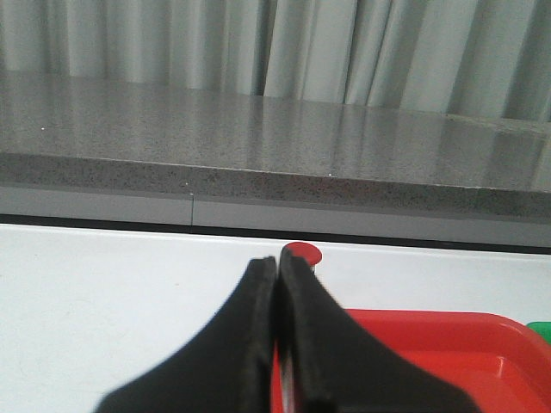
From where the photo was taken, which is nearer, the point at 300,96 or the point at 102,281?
the point at 102,281

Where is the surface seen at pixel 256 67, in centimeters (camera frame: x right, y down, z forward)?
(-4.8, -29.6, 104.5)

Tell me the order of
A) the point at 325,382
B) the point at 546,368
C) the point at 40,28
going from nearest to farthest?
the point at 325,382 → the point at 546,368 → the point at 40,28

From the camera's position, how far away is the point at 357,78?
104.9cm

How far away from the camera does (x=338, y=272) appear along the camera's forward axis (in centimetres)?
52.0

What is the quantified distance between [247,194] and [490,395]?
1.097 ft

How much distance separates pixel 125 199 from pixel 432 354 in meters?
0.399

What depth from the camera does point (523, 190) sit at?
580 millimetres

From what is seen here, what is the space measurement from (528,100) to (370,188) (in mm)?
756

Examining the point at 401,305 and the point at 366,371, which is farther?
the point at 401,305

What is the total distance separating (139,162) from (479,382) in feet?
1.415

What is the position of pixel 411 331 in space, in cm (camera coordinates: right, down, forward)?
(12.5, 13.3, 39.3)

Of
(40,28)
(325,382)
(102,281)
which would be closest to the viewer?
(325,382)

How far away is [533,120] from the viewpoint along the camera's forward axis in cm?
108.9

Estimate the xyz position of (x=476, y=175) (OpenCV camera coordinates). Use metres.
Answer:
(0.294, -0.017, 0.624)

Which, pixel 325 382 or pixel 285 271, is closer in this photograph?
pixel 325 382

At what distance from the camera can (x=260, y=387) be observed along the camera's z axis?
6.7cm

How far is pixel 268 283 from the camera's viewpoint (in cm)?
10.4

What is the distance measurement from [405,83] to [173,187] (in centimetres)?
74.7

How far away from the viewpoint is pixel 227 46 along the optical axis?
103.6 centimetres

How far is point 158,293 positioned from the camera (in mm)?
443

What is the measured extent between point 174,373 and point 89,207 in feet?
1.767

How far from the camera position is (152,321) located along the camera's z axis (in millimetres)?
403
